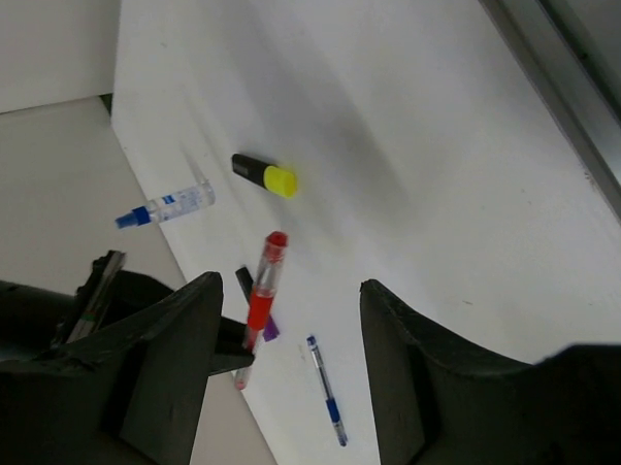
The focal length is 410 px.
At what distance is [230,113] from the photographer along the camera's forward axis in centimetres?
44.6

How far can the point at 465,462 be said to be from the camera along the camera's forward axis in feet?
0.20

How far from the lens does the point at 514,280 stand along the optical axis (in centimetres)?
25.4

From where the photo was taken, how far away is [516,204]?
237mm

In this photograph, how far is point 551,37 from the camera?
198 mm

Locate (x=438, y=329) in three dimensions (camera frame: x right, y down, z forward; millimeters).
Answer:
(30, 23, 95)

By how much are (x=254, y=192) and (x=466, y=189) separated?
26.4cm

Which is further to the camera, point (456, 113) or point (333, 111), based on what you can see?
point (333, 111)

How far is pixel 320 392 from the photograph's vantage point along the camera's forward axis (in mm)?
508

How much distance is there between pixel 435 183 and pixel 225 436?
643 mm

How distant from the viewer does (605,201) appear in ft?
0.66

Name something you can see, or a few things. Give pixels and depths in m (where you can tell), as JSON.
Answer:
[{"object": "black-yellow highlighter", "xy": [265, 175], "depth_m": 0.404}, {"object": "red pen", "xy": [263, 288], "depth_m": 0.176}, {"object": "clear blue-capped bottle", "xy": [166, 207]}, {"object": "thin blue pen", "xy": [326, 390], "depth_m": 0.486}]

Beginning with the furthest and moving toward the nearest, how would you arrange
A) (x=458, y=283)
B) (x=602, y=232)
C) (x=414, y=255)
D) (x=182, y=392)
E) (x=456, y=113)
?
(x=414, y=255), (x=458, y=283), (x=456, y=113), (x=602, y=232), (x=182, y=392)

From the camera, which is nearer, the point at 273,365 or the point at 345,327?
the point at 345,327

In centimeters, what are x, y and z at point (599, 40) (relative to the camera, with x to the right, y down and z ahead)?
(13.2, -8.7, 18.6)

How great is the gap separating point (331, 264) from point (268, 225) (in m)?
0.10

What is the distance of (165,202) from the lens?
20.25 inches

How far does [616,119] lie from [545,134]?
30 mm
